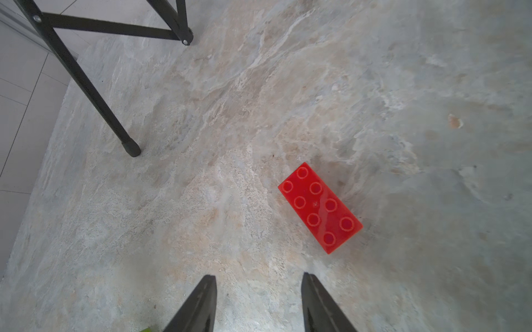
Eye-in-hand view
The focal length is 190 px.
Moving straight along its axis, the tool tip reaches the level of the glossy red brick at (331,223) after 48 millimetres.
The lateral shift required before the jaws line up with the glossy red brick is 54 millimetres to the right.
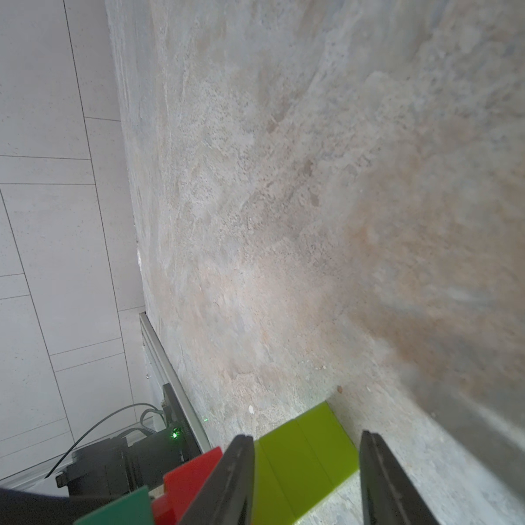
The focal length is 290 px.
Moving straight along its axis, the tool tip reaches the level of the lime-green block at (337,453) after 22 millimetres.
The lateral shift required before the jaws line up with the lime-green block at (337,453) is 13 millimetres to the right.
